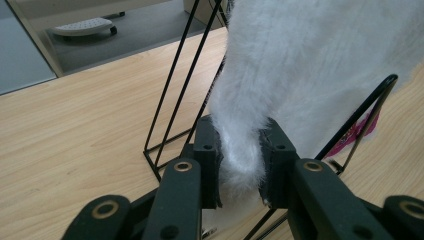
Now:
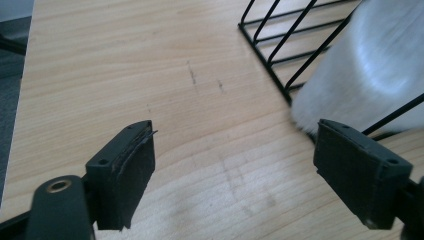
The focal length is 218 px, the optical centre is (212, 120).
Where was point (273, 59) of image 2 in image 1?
hidden
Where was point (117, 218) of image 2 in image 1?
on the gripper
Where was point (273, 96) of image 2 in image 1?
hidden
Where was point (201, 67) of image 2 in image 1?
hidden
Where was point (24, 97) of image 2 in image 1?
out of view
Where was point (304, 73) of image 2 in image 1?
hidden
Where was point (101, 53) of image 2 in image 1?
[13, 208]
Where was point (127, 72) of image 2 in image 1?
[40, 225]
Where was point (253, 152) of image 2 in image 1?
out of view
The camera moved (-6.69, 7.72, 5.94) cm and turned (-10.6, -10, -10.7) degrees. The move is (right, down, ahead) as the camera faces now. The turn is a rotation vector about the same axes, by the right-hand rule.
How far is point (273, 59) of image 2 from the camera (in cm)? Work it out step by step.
In image 1: hidden, so can't triangulate
Estimated depth ≈ 20.8 cm
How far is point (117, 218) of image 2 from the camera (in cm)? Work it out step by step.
In image 1: it moves with the camera, so can't triangulate
Estimated depth ≈ 6.8 cm
